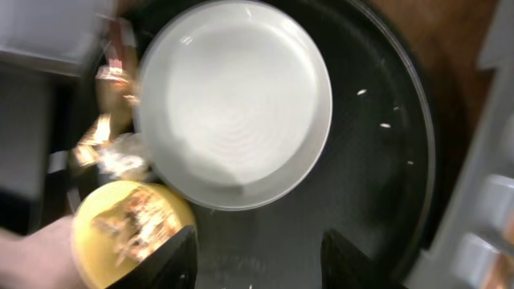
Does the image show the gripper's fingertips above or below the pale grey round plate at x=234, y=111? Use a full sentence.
In the image, the gripper's fingertips are below the pale grey round plate at x=234, y=111.

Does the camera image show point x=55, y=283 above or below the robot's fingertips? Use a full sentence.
In the camera image, point x=55, y=283 is below the robot's fingertips.

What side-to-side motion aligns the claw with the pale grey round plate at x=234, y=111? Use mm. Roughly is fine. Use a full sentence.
Measured left/right from the fingertips, the pale grey round plate sits 21 millimeters to the left.

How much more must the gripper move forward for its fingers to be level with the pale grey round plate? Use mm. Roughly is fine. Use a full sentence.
The approach-axis offset between the TCP and the pale grey round plate is 175 millimeters.

